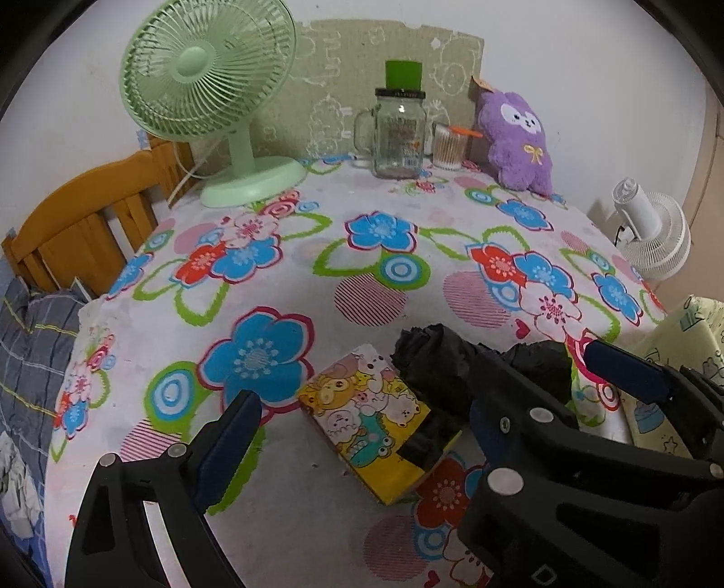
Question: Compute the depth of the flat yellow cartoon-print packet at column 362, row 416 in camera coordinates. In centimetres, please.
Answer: 12.6 cm

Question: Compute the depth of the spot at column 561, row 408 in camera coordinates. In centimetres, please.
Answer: 6.2 cm

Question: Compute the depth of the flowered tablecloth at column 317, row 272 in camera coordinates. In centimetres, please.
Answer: 23.2 cm

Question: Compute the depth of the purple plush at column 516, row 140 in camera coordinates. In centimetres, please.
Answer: 34.5 cm

